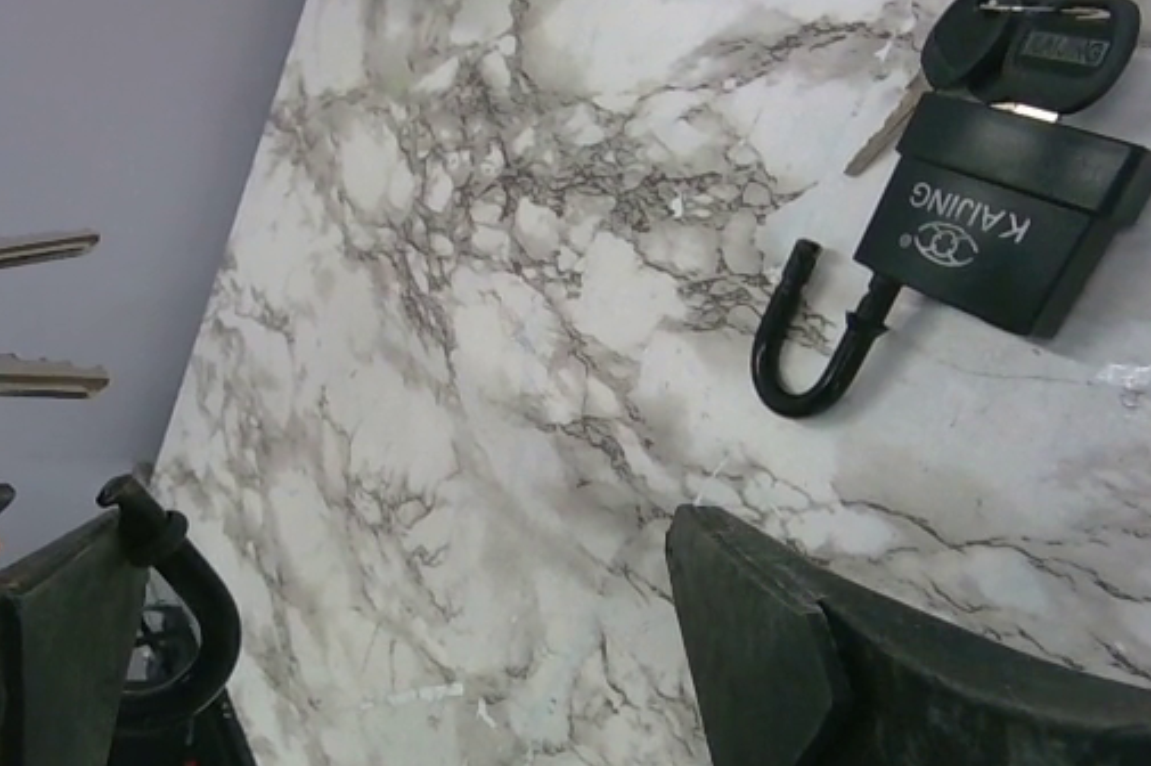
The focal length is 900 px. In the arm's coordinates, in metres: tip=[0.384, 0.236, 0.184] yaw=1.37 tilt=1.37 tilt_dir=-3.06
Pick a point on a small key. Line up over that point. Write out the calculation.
Small key: pixel (1067, 58)
Going straight down, the gripper lands at: (915, 599)
Gap right in the image ≈ 0.074 m
Gap up in the image ≈ 0.117 m
Image right, in the arm's axes = (cos(yaw), sin(yaw)) = (cos(1.37), sin(1.37)) = (0.199, 0.980)
Image up, in the arm's axes = (-sin(yaw), cos(yaw)) = (-0.980, 0.199)
Move = gap right × image right + gap up × image up = 0.074 × (0.199, 0.980) + 0.117 × (-0.980, 0.199) = (-0.100, 0.096) m
Target = tip + move = (0.384, 0.236) + (-0.100, 0.096) = (0.284, 0.332) m
Length of the move = √((-0.100)² + 0.096²) = 0.139 m
Already lined up (within 0.02 m)? 0.139 ≥ 0.02, so no
